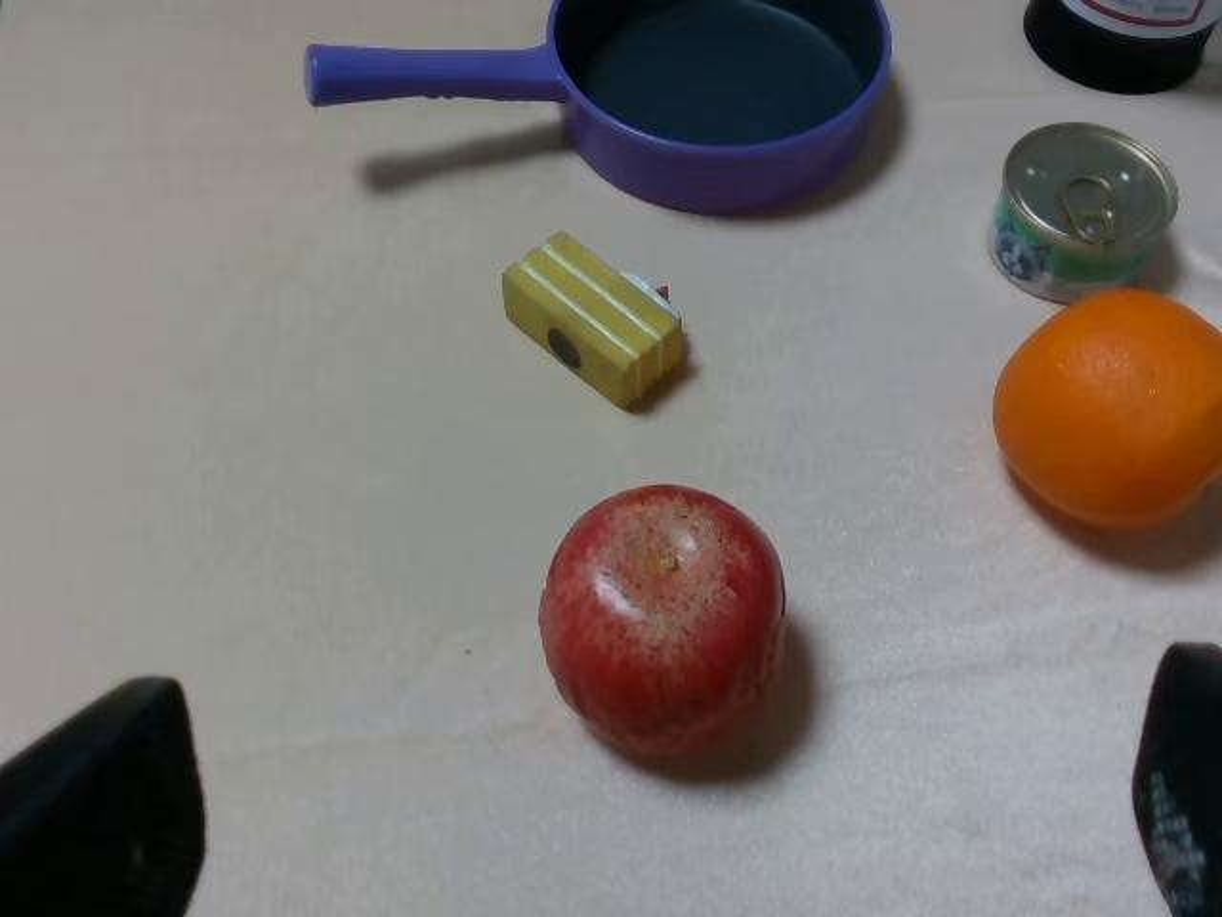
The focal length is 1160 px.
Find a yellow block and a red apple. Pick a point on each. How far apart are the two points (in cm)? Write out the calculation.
Yellow block: at (594, 318), depth ≈ 42.0 cm
Red apple: at (663, 619), depth ≈ 31.2 cm
Difference across the image ≈ 9.6 cm
Depth difference = 42.0 - 31.2 = 10.8 cm
Total distance = √(difference across the image² + depth difference²) = √(9.6² + 10.8²) = 14.4 cm
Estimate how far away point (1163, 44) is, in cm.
49.8
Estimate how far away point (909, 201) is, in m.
0.49
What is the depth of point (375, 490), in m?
0.41
